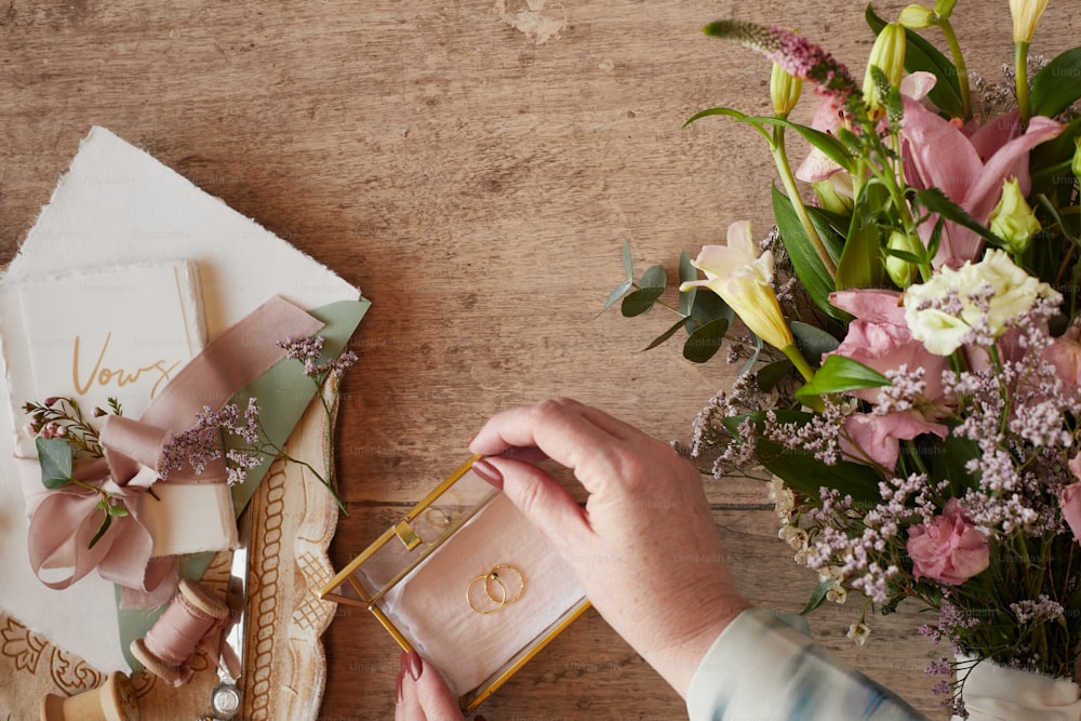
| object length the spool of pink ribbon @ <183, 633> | 5.5 cm |
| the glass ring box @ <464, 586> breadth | 9.6 cm |
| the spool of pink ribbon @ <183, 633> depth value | 62.9 cm |
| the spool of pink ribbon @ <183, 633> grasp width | 3.8 cm |
